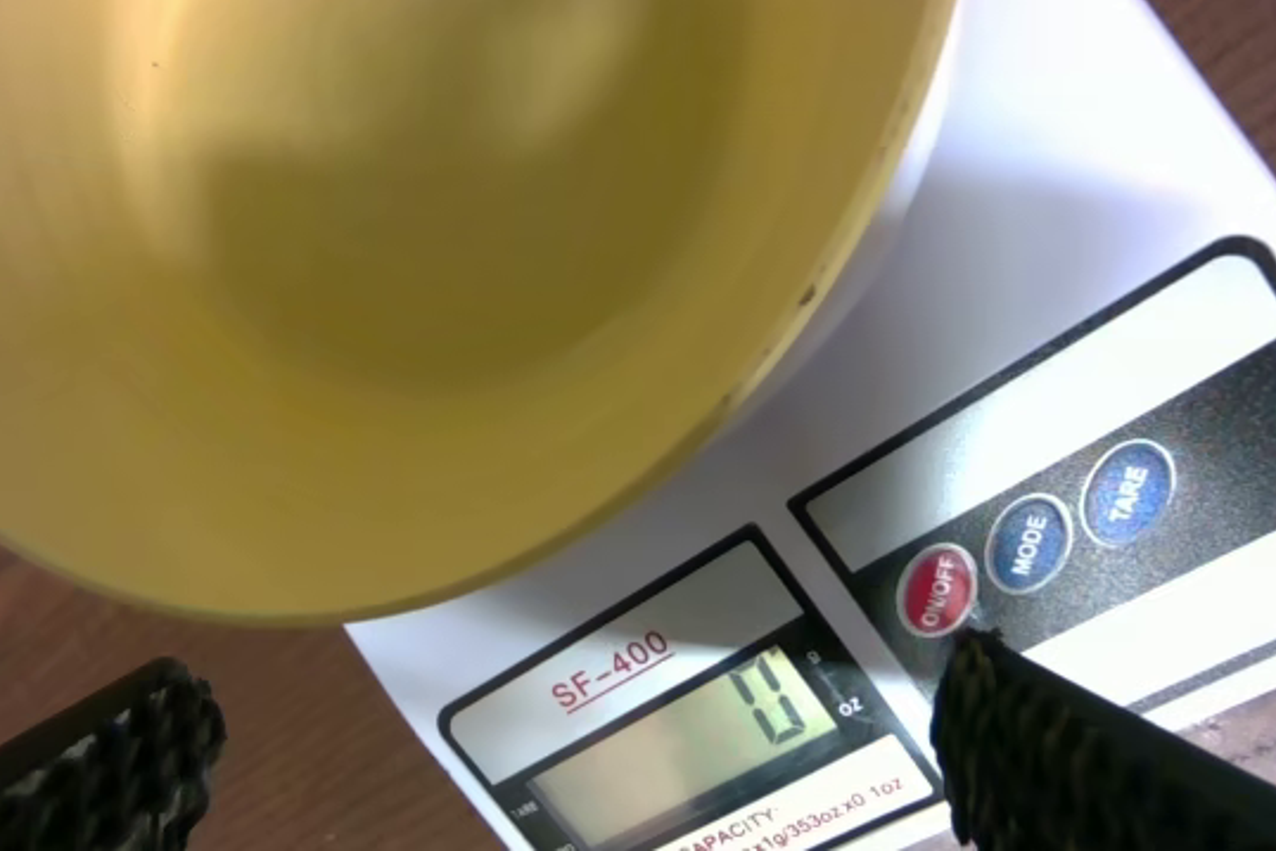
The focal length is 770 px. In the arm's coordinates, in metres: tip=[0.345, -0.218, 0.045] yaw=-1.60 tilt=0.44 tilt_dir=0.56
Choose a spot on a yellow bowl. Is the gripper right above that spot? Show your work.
Yellow bowl: at (311, 280)
Going straight down, the gripper lands at: (616, 613)
Error right in the picture ≈ -0.042 m
Error up in the picture ≈ 0.052 m
Picture right, in the arm's axes = (cos(yaw), sin(yaw)) = (cos(-1.60), sin(-1.60)) = (-0.029, -1.000)
Picture up, in the arm's axes = (-sin(yaw), cos(yaw)) = (1.000, -0.029)
Move = error right · picture right + error up · picture up = -0.042 · (-0.029, -1.000) + 0.052 · (1.000, -0.029) = (0.053, 0.040) m
Goal = tip + move = (0.345, -0.218) + (0.053, 0.040) = (0.398, -0.178) m
Length of the move = √(0.053² + 0.040²) = 0.066 m
Lined up (within 0.02 m)? 0.066 ≥ 0.02, so no
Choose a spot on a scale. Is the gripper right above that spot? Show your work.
Scale: at (1028, 468)
Going straight down, the gripper lands at: (616, 613)
Error right in the picture ≈ 0.059 m
Error up in the picture ≈ 0.027 m
Picture right, in the arm's axes = (cos(yaw), sin(yaw)) = (cos(-1.60), sin(-1.60)) = (-0.029, -1.000)
Picture up, in the arm's axes = (-sin(yaw), cos(yaw)) = (1.000, -0.029)
Move = error right · picture right + error up · picture up = 0.059 · (-0.029, -1.000) + 0.027 · (1.000, -0.029) = (0.025, -0.060) m
Goal = tip + move = (0.345, -0.218) + (0.025, -0.060) = (0.370, -0.278) m
Length of the move = √(0.025² + (-0.060)²) = 0.065 m
Lined up (within 0.02 m)? 0.065 ≥ 0.02, so no
